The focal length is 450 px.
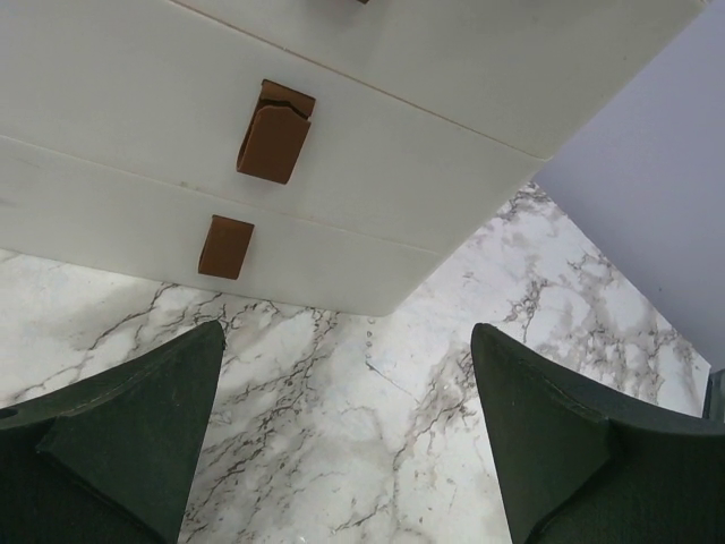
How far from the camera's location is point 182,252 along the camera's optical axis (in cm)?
23.1

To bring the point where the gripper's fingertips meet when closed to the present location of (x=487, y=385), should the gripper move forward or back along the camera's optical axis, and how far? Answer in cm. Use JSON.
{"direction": "back", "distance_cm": 1.8}

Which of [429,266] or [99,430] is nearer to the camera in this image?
[99,430]

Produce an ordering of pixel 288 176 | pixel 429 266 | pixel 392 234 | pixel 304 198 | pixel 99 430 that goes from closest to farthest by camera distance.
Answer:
pixel 99 430
pixel 288 176
pixel 304 198
pixel 392 234
pixel 429 266

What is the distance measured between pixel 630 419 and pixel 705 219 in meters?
0.56

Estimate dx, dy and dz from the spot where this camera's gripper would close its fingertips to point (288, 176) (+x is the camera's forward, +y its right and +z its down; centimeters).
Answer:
(3.6, -2.6, -6.1)

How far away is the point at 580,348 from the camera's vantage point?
0.41 meters

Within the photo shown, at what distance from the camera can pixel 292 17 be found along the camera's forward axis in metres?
0.14

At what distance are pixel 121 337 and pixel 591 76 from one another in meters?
0.24

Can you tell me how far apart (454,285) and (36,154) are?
0.958ft

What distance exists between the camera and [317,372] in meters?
0.27

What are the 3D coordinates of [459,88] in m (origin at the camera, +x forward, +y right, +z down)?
(0.169, 0.036, -0.072)

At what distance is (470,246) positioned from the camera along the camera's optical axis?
0.42 meters

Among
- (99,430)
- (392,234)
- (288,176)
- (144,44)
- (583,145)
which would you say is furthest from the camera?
(583,145)

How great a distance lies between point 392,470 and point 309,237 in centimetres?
14.0

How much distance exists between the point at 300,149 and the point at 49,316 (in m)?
0.15

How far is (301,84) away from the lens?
0.526 feet

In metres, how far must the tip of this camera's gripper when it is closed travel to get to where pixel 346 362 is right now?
0.14

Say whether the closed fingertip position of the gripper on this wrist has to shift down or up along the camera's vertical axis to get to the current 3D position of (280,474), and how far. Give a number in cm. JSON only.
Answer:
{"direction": "down", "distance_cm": 8.0}

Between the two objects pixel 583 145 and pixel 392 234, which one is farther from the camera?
pixel 583 145

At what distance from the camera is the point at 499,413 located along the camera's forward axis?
0.12 metres

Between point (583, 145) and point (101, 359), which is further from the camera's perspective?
point (583, 145)

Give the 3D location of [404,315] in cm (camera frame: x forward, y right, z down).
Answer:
(32.7, 2.8, 2.8)

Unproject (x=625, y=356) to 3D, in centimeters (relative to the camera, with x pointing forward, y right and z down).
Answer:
(44.2, 26.1, 7.9)

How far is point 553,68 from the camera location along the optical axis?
166 mm

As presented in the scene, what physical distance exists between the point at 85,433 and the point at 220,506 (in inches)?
5.85

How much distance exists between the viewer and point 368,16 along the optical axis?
14.3 centimetres
